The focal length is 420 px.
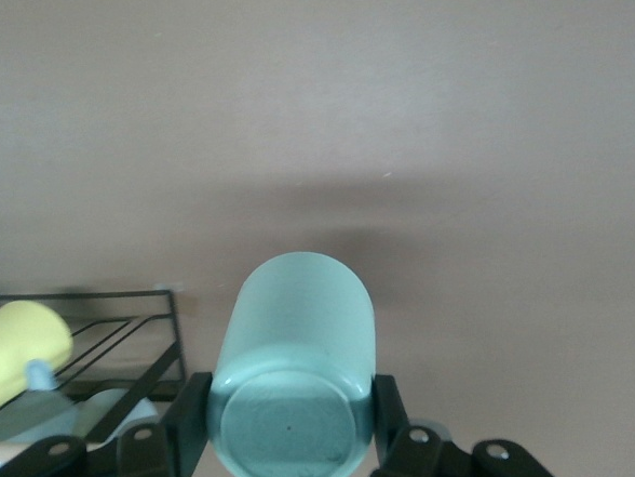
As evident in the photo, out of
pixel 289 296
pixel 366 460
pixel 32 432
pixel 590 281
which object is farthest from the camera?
pixel 366 460

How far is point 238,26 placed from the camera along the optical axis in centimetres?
38.6

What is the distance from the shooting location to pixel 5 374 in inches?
13.06

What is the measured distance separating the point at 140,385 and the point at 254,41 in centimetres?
33.2

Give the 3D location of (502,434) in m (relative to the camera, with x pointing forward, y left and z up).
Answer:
(0.458, -0.207, -0.219)

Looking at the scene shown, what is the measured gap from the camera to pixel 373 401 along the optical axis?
0.461 feet

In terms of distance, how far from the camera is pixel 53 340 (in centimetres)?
38.1

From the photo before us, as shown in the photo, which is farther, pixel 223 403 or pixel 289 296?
pixel 289 296

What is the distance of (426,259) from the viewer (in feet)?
1.381

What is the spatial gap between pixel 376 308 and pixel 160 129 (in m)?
0.284

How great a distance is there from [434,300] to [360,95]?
0.217 m

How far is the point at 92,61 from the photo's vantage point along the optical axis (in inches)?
15.91

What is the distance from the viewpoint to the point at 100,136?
0.420 meters

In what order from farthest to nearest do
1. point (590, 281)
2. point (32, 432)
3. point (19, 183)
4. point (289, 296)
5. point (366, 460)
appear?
point (366, 460), point (19, 183), point (590, 281), point (32, 432), point (289, 296)

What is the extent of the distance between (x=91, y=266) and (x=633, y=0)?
57.6cm

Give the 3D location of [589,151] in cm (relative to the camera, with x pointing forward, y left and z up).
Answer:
(38.5, -25.4, 8.1)

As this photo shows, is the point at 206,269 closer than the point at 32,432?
No

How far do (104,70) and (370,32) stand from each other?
0.257 metres

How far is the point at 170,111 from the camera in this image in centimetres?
40.9

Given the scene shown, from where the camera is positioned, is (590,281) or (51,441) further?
(590,281)

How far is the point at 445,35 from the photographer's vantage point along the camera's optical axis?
0.373 metres

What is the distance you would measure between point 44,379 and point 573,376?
0.509 meters

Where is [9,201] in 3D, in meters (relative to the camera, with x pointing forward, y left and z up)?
(0.444, 0.327, 0.039)
